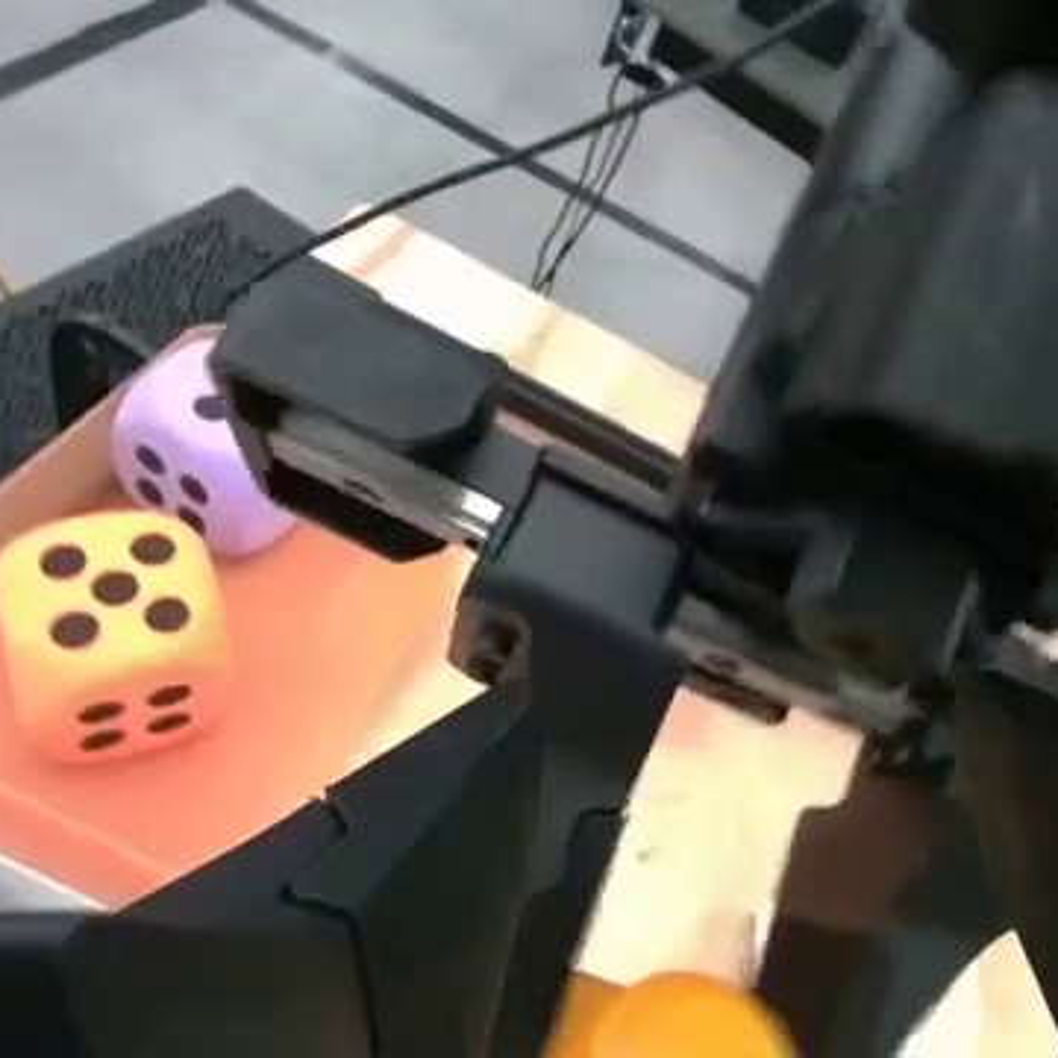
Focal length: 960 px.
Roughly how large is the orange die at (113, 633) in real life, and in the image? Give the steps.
Actual span ≈ 10.2 cm
Edge pixels: (88, 515), (138, 751)
Apparent span = √((138 - 88)² + (751 - 515)²) = 241 px
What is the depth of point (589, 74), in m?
2.721
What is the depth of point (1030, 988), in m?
0.529
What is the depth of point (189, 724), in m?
0.417
